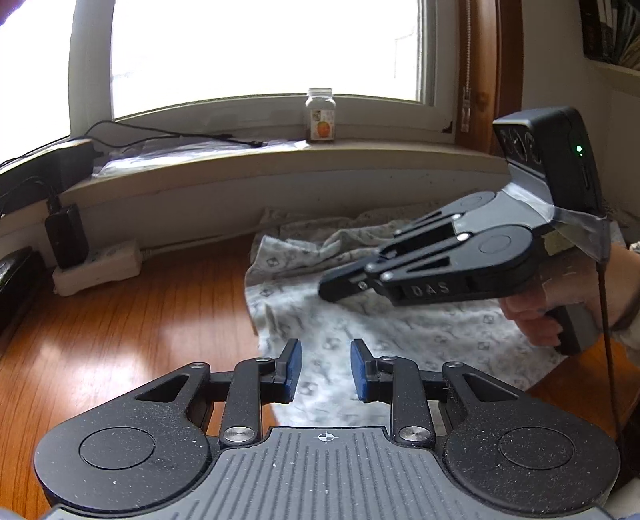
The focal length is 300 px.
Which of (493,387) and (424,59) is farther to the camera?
(424,59)

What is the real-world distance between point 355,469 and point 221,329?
209 millimetres

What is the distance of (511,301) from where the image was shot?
160 millimetres

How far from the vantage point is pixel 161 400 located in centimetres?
7.6

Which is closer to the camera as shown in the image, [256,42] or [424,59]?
[256,42]

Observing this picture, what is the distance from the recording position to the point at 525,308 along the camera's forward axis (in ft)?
0.503

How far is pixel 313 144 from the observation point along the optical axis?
38.1 centimetres

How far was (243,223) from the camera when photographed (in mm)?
390

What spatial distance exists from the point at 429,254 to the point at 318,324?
0.342 ft

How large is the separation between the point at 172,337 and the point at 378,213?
302mm

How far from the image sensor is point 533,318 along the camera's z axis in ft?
0.536

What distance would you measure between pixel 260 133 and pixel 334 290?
1.071ft

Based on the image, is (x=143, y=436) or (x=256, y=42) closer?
(x=143, y=436)

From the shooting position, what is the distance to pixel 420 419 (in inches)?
2.58

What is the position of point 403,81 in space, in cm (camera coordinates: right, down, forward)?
(14.8, -37.4, 48.2)

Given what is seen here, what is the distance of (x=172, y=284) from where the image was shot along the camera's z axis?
287 millimetres

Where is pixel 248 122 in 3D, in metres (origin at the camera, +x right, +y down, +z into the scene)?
(-0.121, -0.235, 0.410)

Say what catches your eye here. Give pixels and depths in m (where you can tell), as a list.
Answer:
- white power strip (96, 266): 0.270 m
- little jar (320, 116): 0.389 m
- wooden floor (120, 320): 0.233 m
- garment (360, 328): 0.229 m
- black adapter (66, 236)
- wide window (264, 48)
